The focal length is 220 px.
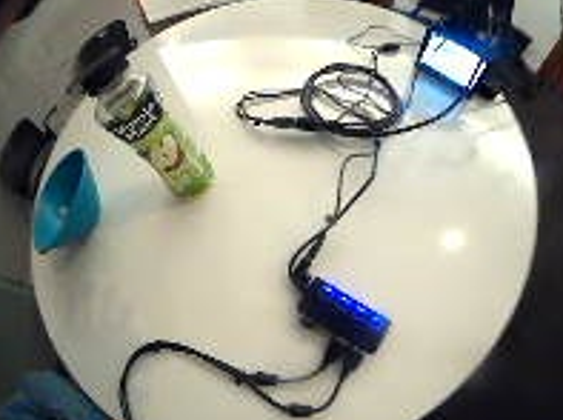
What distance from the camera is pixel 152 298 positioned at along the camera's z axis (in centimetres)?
22.7

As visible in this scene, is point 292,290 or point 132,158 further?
point 132,158

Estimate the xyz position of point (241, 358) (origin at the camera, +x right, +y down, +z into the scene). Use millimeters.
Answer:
(-45, 146, 185)

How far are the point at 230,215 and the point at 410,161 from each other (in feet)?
0.77

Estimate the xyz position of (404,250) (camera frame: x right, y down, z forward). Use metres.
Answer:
(0.128, 0.041, 0.200)

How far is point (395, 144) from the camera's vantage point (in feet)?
0.85

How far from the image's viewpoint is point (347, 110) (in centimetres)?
28.5

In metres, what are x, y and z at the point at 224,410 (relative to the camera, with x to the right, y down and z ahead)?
(-0.067, 0.199, 0.161)

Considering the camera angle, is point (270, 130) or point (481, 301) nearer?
point (481, 301)

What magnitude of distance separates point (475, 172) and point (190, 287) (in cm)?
39.0

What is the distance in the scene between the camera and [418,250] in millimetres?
196

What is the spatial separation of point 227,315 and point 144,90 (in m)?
0.23

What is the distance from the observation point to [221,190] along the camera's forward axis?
0.900 ft

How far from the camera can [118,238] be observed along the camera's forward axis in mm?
276

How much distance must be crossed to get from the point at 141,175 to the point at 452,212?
17.50 inches

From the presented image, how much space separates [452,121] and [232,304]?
0.40m

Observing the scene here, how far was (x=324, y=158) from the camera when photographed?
26.7cm

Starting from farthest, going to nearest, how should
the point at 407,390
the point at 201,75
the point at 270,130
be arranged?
the point at 201,75 > the point at 270,130 > the point at 407,390

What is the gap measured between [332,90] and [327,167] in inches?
6.13

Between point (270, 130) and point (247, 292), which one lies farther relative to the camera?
point (270, 130)

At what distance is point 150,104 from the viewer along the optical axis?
169 mm

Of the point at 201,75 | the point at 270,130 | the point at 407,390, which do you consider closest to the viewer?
the point at 407,390

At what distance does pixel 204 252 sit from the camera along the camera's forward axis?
0.790 feet
